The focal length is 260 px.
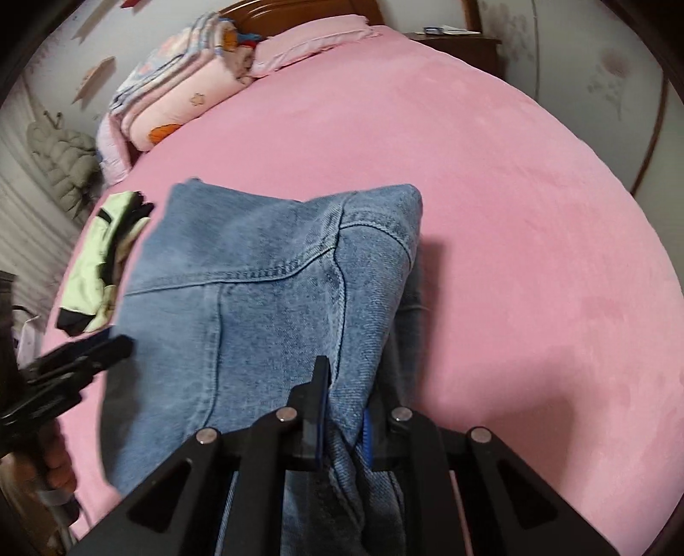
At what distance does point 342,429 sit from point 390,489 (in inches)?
1.52

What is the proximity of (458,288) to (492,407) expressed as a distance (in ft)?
0.261

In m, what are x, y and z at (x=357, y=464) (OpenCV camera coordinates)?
(0.005, 0.066, 0.084)

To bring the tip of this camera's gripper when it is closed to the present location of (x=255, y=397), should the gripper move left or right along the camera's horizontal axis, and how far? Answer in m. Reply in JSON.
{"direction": "left", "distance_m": 0.048}

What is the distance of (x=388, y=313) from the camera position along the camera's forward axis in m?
0.109

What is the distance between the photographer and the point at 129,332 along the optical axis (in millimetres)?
155

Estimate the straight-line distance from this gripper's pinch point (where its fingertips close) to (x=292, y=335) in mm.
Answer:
31

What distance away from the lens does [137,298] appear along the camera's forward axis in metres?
0.168

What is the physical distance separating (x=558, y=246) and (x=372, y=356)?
0.173m

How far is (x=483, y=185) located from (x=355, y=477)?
9.38 inches

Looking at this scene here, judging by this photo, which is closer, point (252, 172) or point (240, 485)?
point (240, 485)

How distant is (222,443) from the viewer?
6.2cm

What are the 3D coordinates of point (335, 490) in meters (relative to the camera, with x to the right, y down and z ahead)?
(-0.003, 0.074, 0.077)

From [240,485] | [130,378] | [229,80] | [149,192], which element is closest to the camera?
[240,485]

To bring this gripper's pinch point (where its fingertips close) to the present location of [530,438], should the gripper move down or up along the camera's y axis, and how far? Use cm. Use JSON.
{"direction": "down", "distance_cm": 4.6}

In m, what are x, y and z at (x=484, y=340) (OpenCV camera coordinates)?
(0.084, 0.029, 0.138)

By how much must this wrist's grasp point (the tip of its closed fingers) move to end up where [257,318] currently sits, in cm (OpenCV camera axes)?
(-4.9, -2.2, 1.1)

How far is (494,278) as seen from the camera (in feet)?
0.509

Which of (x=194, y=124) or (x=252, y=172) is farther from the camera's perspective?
(x=194, y=124)

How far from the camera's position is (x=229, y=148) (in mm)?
435

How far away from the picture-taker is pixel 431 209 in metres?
0.204

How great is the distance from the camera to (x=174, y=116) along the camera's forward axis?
2.538ft

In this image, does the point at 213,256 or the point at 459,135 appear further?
the point at 459,135

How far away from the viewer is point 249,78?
0.844 metres

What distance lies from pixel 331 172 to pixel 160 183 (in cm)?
53.4

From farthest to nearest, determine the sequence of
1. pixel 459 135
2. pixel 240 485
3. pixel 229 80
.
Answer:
1. pixel 229 80
2. pixel 459 135
3. pixel 240 485

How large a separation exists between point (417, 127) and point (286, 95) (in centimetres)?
45.4
